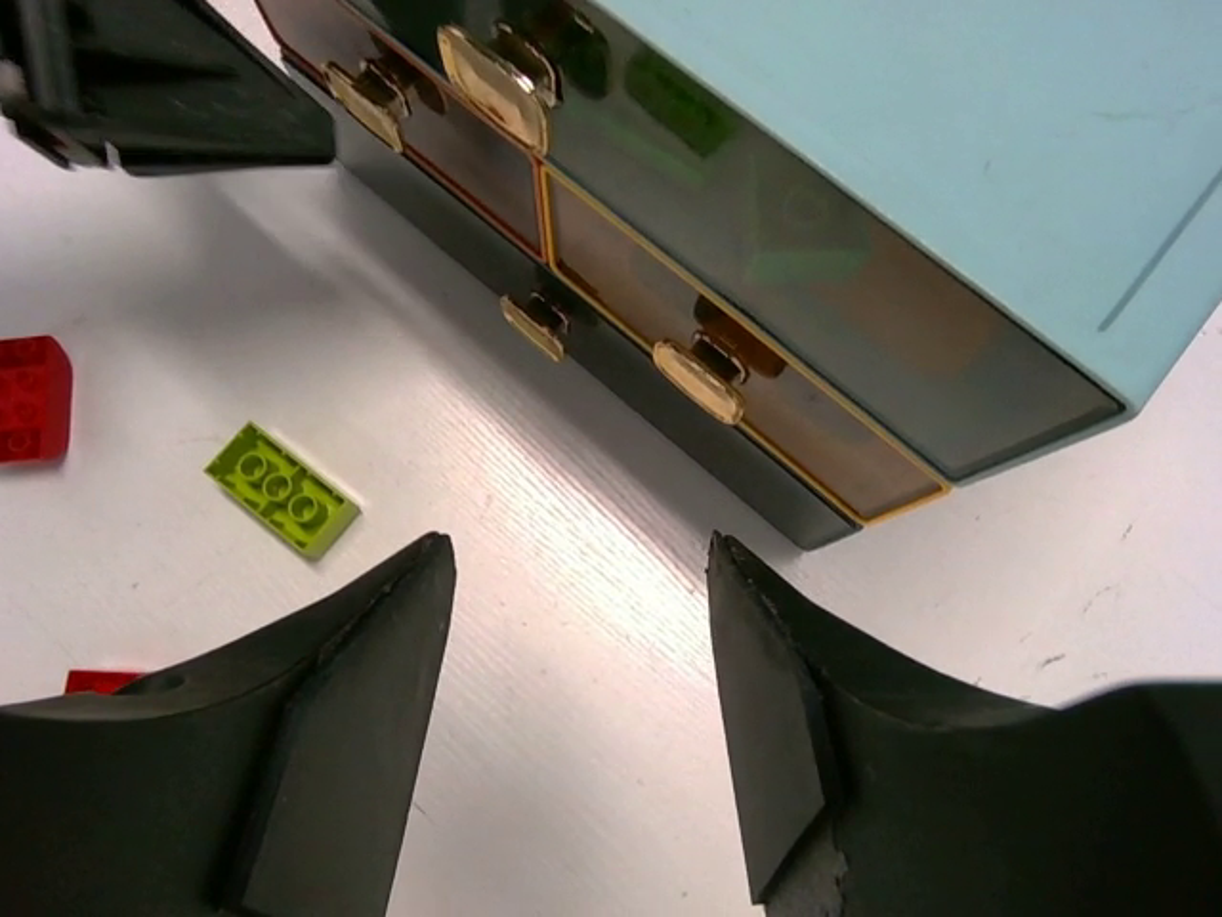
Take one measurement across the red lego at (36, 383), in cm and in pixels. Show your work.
Physical size ≈ 6.2 cm
Opposite edges: (36, 337), (36, 461)
Size in pixels = 461 - 337 = 124 px
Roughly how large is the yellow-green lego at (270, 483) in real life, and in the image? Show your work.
Physical size ≈ 6.8 cm
Opposite edges: (226, 448), (337, 536)
Size in pixels = √((337 - 226)² + (536 - 448)²) = 142 px
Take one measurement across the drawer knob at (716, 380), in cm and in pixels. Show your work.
Physical size ≈ 3.3 cm
Opposite edges: (665, 341), (744, 402)
Size in pixels = √((744 - 665)² + (402 - 341)²) = 100 px
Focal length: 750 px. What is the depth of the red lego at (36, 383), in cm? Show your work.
Distance from the camera = focal length × physical size / size in pixels = 750 × 6.2 / 124 = 37.5 cm
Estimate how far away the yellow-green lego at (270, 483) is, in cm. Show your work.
Distance from the camera = focal length × physical size / size in pixels = 750 × 6.8 / 142 = 35.9 cm
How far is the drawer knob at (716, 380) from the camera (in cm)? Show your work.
Distance from the camera = focal length × physical size / size in pixels = 750 × 3.3 / 100 = 24.8 cm
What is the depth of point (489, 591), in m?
0.358
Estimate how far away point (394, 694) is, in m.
0.112
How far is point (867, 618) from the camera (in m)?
0.360
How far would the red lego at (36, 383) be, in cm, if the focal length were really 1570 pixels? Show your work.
Distance from the camera = focal length × physical size / size in pixels = 1570 × 6.2 / 124 = 78.5 cm
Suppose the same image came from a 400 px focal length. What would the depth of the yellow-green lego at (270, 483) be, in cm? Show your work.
Distance from the camera = focal length × physical size / size in pixels = 400 × 6.8 / 142 = 19.2 cm
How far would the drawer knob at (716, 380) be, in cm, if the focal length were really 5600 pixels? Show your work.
Distance from the camera = focal length × physical size / size in pixels = 5600 × 3.3 / 100 = 184.8 cm
